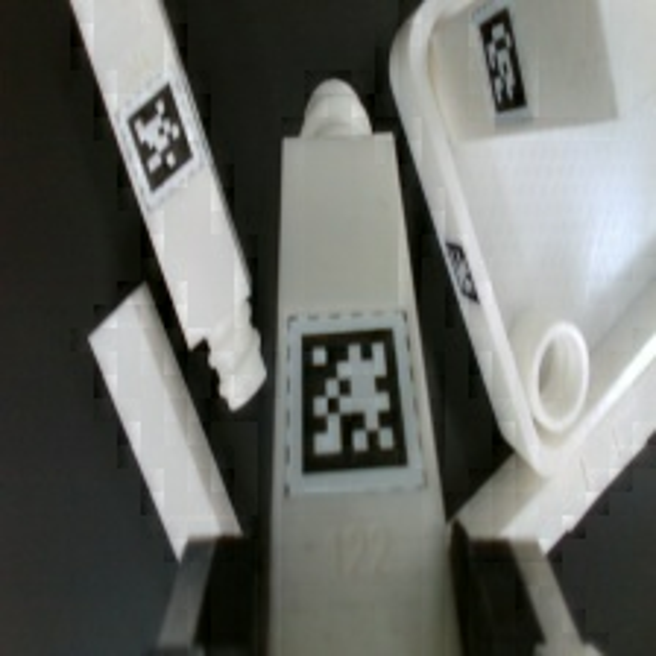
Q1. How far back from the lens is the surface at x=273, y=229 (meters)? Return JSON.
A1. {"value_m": 0.235}

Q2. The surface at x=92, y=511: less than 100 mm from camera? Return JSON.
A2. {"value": false}

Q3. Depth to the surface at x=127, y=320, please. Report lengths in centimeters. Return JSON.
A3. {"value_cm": 20.3}

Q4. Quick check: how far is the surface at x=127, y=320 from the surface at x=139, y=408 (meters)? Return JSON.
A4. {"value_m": 0.023}

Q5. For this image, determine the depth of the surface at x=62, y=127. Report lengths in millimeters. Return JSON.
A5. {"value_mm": 214}

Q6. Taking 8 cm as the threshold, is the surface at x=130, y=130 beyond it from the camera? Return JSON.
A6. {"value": true}

